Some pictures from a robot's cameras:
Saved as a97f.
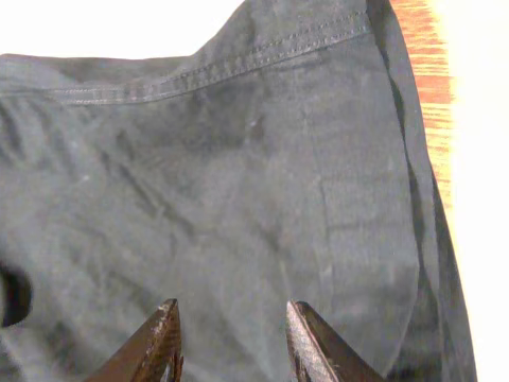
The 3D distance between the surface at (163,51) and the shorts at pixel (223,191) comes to 11.6 cm.
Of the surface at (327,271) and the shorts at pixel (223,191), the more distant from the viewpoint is the shorts at pixel (223,191).
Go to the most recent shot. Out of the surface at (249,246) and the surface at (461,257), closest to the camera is the surface at (461,257).
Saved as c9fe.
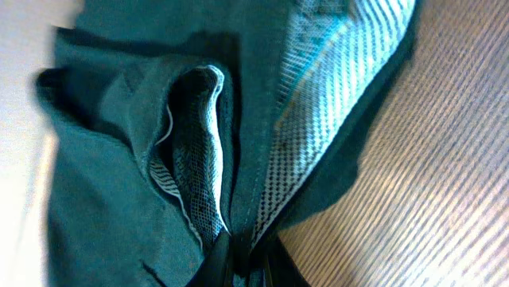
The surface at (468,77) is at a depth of 10.7 cm.
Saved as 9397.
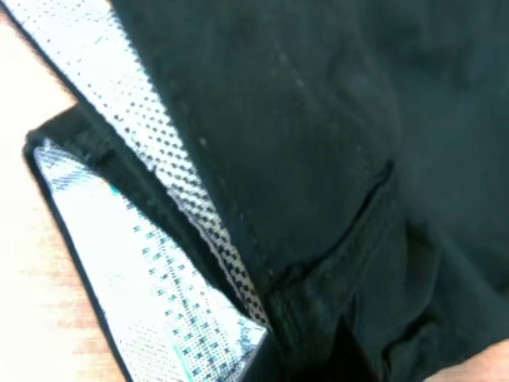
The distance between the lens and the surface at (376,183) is 23.5 cm.
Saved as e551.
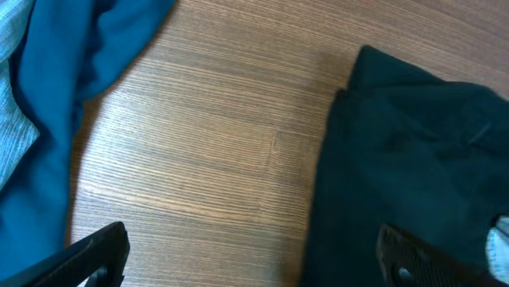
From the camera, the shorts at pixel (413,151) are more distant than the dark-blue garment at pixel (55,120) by 8.6 cm.
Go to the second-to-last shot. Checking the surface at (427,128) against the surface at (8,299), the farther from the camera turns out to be the surface at (427,128).
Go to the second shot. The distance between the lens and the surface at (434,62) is 11.3 cm.
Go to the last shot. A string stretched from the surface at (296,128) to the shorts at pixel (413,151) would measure 14.0 cm.
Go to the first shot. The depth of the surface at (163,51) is 25.0 cm.
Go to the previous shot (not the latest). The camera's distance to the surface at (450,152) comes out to 25.5 cm.
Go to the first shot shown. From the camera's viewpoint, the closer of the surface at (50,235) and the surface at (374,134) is the surface at (374,134).
